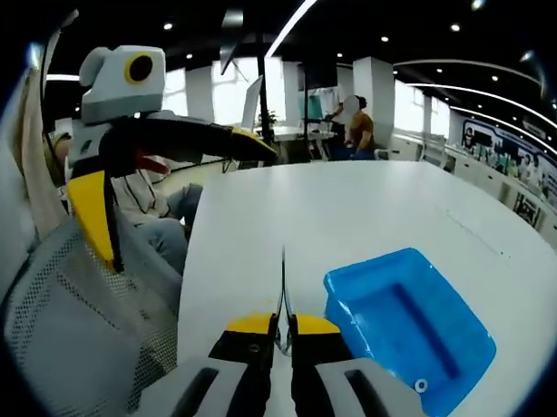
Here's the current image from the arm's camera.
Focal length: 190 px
Q1. For pixel x=199, y=84 and the blue container located at x=411, y=328, how much farther from the camera is the first? Give it in mm. Number only.
A1. 3050

Q2. What distance is there between pixel x=199, y=84 and pixel x=374, y=130? Give it in mm. Number only.
A2. 3520

Q3. How far back from the lens is pixel x=150, y=237? Give it in mm. Number only.
A3. 626

Q4. For pixel x=242, y=175 and pixel x=211, y=281, whose distance to the camera is larger?
A4. pixel x=242, y=175

